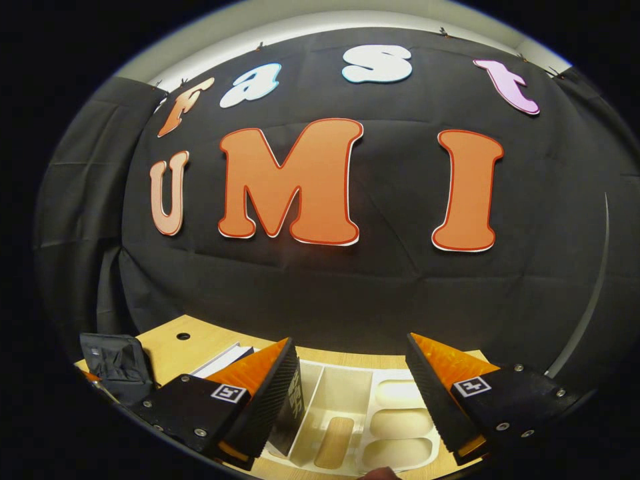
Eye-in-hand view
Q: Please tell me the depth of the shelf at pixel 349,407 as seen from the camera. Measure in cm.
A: Approx. 26.6 centimetres.
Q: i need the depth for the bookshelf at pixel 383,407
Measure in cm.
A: Approx. 18.4 centimetres.
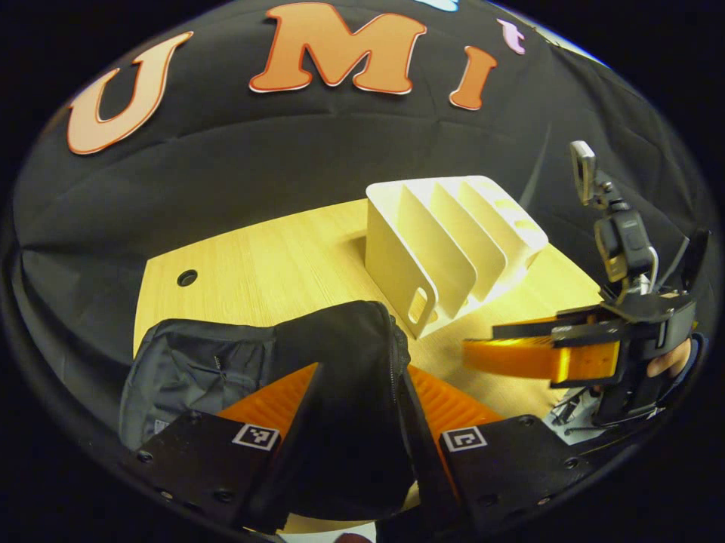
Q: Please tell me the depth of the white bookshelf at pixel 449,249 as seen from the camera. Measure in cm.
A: Approx. 36.4 centimetres.
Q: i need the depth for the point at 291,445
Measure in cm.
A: Approx. 6.0 centimetres.
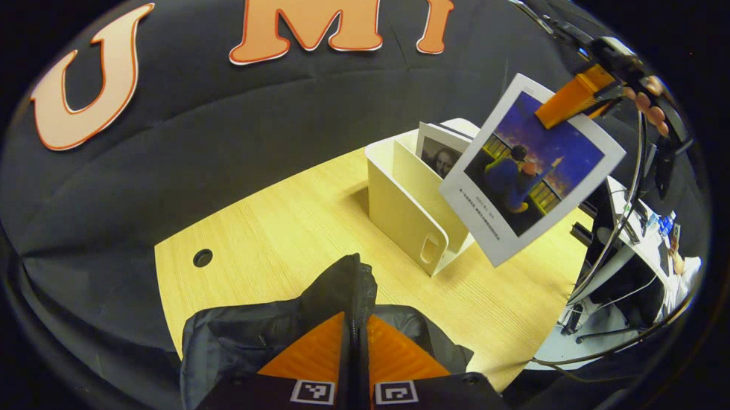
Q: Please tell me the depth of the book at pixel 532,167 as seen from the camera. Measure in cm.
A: Approx. 21.4 centimetres.
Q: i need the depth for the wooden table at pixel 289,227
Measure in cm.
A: Approx. 51.5 centimetres.
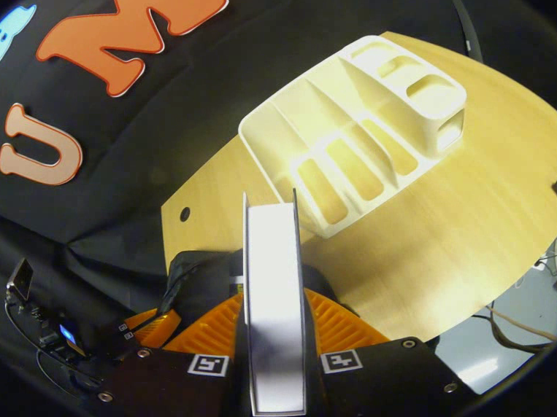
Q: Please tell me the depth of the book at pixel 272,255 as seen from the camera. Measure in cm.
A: Approx. 13.1 centimetres.
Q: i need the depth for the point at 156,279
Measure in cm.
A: Approx. 89.7 centimetres.
